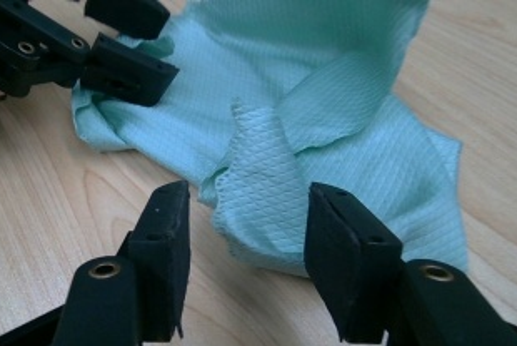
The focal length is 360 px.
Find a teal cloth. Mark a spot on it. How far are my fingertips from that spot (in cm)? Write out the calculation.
Where the fingertips would meet: pixel (248, 221), depth ≈ 11.2 cm
Teal cloth: pixel (266, 127), depth ≈ 10.8 cm
Forward = object depth − fingertip depth = 10.8 − 11.2 = -0.4 cm
Right of the fingertips ≈ 0.5 cm
Down from the fingertips ≈ -2.8 cm
Total distance = √(forward² + right² + down²) = √((-0.4)² + 0.5² + (-2.8)²) = 2.9 cm
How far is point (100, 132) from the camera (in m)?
0.161
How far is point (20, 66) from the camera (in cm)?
12.8
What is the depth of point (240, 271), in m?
0.137
